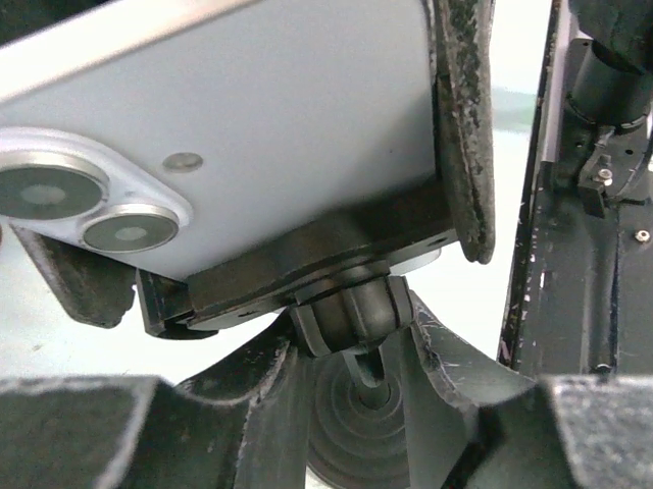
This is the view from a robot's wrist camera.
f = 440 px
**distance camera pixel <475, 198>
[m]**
Around 0.073 m.

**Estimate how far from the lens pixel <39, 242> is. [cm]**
Around 8.5 cm.

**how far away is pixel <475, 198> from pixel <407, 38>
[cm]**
Around 2.9 cm.

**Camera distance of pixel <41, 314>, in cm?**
Around 35.7 cm.

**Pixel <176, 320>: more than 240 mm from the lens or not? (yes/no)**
No.

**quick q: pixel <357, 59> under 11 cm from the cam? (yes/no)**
Yes.

